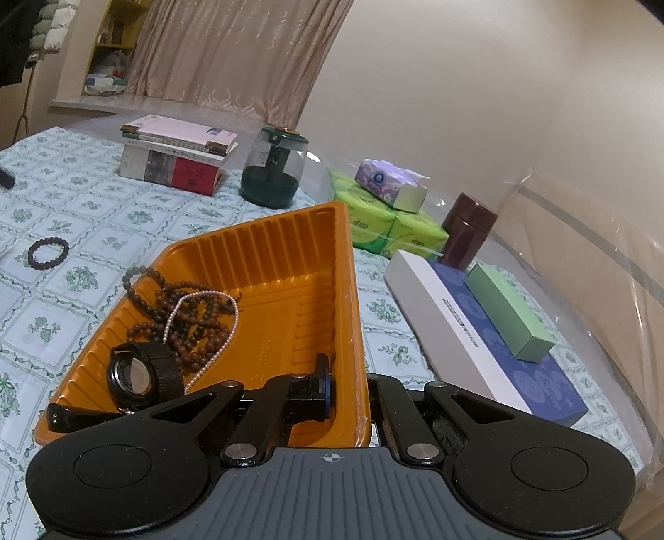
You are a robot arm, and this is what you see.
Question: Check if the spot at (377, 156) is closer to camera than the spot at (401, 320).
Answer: no

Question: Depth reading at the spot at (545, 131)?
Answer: approximately 1.284m

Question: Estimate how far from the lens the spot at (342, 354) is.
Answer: approximately 0.109m

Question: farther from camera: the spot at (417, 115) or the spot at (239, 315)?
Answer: the spot at (417, 115)

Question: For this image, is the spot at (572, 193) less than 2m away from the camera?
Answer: yes

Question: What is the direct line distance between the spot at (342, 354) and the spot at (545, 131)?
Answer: approximately 1.920m

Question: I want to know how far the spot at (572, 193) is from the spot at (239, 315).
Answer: approximately 1.585m

